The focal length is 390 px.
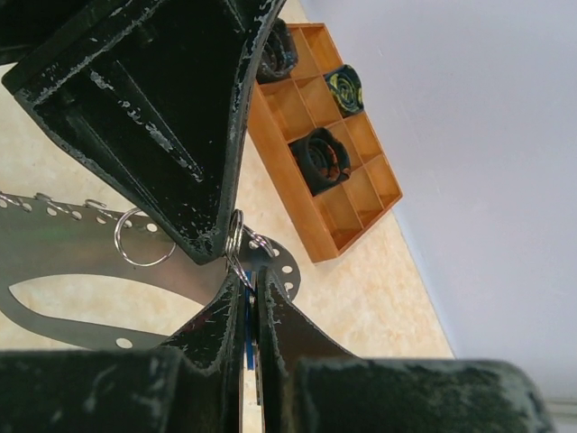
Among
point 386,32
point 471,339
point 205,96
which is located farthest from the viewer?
point 471,339

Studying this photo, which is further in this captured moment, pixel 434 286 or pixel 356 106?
pixel 434 286

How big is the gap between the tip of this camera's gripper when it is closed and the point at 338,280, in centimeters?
48.2

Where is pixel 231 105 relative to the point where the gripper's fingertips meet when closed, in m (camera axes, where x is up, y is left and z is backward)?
(0.054, 0.004, 0.035)

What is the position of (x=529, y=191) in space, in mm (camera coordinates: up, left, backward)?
(41, -401, -671)

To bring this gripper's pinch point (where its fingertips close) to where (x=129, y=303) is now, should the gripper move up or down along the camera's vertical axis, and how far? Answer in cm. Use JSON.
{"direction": "down", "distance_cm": 6.3}

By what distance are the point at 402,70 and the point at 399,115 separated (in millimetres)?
79

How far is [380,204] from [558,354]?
1.449ft

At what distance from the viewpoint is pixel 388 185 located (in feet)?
2.399

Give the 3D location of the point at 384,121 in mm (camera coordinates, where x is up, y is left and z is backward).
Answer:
(185, -185, -770)

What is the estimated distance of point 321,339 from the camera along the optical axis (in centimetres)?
8.1

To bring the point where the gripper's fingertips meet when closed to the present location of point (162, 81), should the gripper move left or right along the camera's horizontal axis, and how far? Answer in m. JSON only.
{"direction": "left", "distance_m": 0.023}

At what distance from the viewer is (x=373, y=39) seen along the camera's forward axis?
727 millimetres

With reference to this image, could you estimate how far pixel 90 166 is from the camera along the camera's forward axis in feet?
0.380

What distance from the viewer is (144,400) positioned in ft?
0.098

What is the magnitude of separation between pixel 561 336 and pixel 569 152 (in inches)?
13.28

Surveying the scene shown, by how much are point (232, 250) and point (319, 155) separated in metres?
0.447

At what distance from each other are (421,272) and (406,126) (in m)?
0.300

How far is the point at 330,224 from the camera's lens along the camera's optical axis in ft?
2.013

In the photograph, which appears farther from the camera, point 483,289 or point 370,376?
point 483,289

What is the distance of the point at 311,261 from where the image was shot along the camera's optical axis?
0.579 meters

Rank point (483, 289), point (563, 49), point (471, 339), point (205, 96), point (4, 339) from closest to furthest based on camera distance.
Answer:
point (205, 96) → point (4, 339) → point (563, 49) → point (483, 289) → point (471, 339)

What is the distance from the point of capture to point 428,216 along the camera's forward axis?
0.786 m

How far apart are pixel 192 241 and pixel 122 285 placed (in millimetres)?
266

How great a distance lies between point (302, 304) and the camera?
1.780 ft

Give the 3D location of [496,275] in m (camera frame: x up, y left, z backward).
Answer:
(-0.111, -0.389, -0.751)
